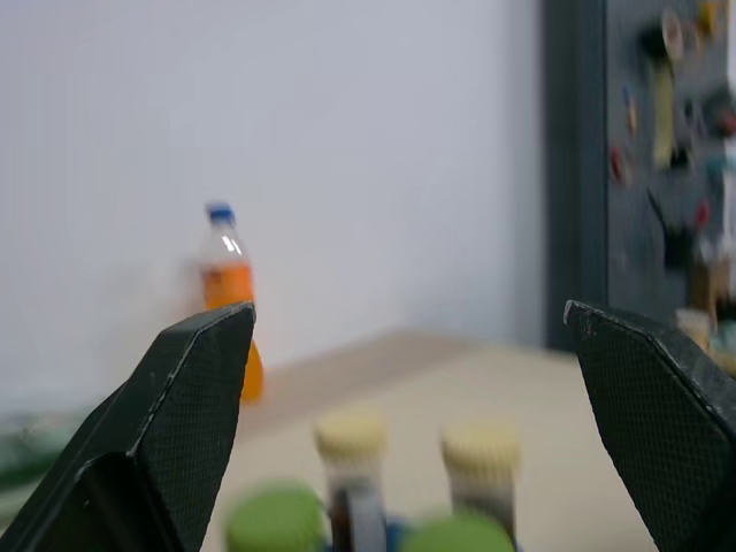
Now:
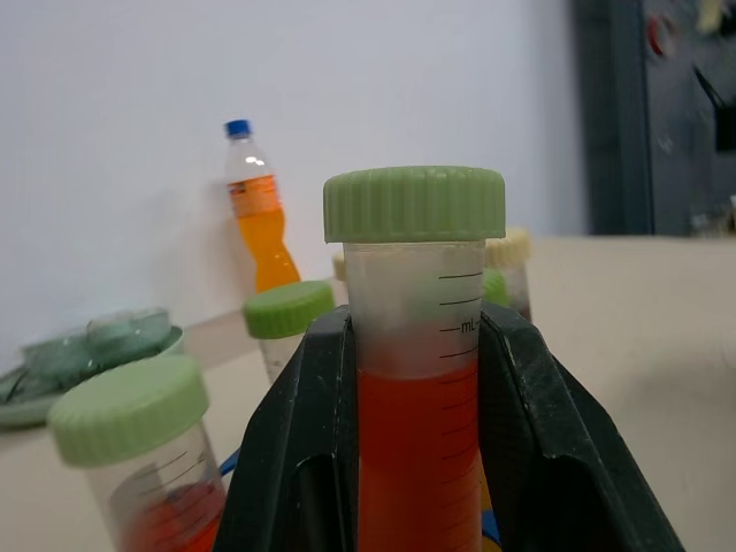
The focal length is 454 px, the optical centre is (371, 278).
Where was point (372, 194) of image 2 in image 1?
moved
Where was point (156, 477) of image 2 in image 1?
out of view
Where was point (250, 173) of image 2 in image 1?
[226, 261]
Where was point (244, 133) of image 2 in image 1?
[225, 220]
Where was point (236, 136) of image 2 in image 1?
[218, 223]
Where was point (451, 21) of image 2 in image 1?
[436, 127]
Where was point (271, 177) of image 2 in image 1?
[248, 270]
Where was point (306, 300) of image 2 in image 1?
[285, 522]
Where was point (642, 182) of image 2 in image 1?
[599, 291]
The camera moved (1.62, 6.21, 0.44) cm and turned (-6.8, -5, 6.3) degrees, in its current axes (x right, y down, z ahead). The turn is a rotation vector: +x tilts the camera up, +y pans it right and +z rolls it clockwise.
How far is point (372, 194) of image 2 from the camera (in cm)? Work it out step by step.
Same point in image 1: it moved, so can't triangulate
Estimated depth ≈ 7.4 cm
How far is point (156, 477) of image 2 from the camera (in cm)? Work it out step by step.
Same point in image 1: out of view, so can't triangulate
Estimated depth ≈ 11.4 cm
